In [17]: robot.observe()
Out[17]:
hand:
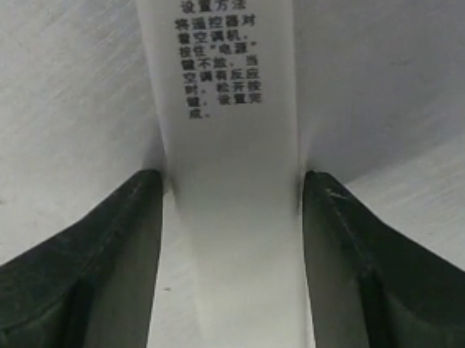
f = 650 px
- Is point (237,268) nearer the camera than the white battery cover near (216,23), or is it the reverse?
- It looks like the white battery cover near (216,23) is nearer.
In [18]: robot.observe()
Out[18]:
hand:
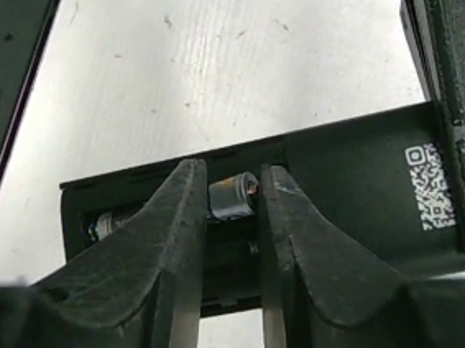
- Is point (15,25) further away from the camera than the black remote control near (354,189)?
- Yes.
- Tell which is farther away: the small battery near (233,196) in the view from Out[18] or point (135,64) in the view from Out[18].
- I think point (135,64) in the view from Out[18].
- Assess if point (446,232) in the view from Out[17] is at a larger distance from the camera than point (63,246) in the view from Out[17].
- Yes.
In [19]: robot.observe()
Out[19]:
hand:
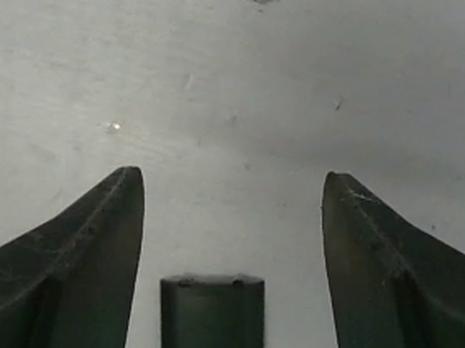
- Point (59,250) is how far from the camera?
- I'd estimate 9.5 centimetres.
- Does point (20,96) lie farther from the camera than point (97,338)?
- Yes.
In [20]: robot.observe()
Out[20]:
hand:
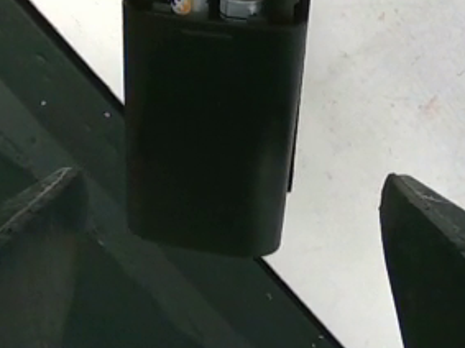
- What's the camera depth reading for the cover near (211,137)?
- The cover near (211,137) sits about 14.6 centimetres away.
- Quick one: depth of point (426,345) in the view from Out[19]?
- It's 7.0 centimetres away.
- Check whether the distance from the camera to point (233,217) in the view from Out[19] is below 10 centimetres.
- No.
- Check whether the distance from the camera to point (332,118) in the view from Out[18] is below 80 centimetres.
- Yes.
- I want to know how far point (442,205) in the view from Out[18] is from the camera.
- Maybe 14.2 centimetres.
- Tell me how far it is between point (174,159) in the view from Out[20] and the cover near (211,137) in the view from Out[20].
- It comes to 1.1 centimetres.
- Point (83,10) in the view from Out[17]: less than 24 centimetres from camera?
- Yes.
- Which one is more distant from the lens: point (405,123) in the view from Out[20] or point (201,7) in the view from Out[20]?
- Farther: point (405,123) in the view from Out[20]
